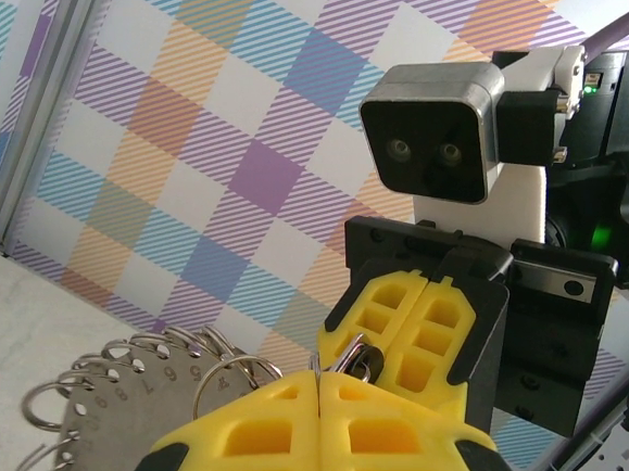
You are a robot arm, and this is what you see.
### What's the camera depth reading for the spot at 315,125?
62.6 centimeters

### Estimate, in the real 3D scene, the distance from the spot at 314,241 to the spot at 185,142.
24.9 centimeters

### What distance is the spot at 314,241 from the camera at?
67.6 centimeters

### If you stretched a string from the spot at 315,125 straight to the spot at 303,183, how long would it be?
8.9 centimeters

### Say whether the spot at 185,142 is located less than 100 centimeters from the camera that shot this.
yes

### Distance of the spot at 544,335 from the lens?
15.4 centimeters

### the depth at the spot at 189,228?
68.5 centimeters

### In this image, is the spot at 303,183 over 30 centimeters away from the camera?
yes

